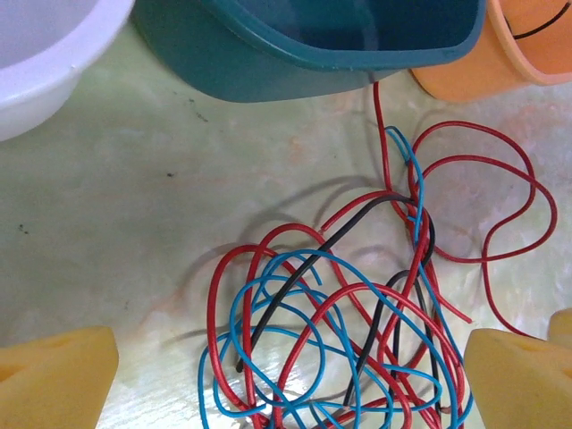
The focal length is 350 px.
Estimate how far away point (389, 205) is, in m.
0.21
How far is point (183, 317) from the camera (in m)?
0.14
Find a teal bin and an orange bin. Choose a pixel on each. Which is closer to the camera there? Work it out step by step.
Teal bin: at (245, 51), depth ≈ 10.8 cm
Orange bin: at (503, 63), depth ≈ 19.0 cm
Depths: 10.8 < 19.0
Answer: teal bin
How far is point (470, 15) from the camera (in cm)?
16.6
